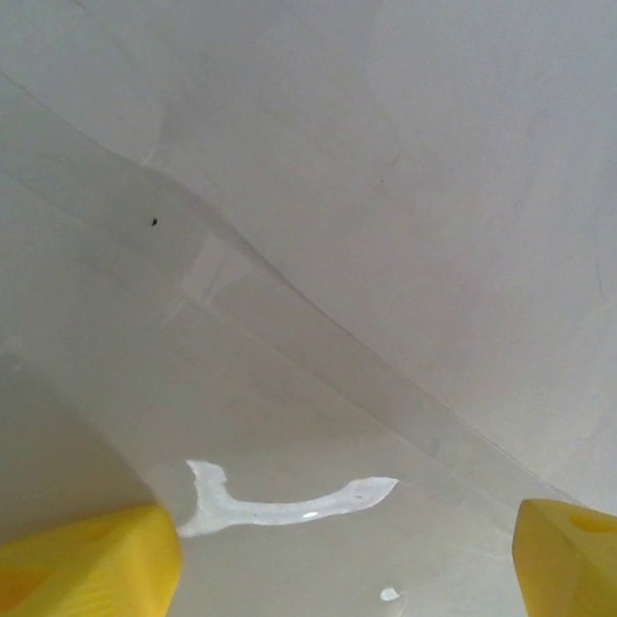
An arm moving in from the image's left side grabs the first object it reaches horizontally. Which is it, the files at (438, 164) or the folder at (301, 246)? the folder
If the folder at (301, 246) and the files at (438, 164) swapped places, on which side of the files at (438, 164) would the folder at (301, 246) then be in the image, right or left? right
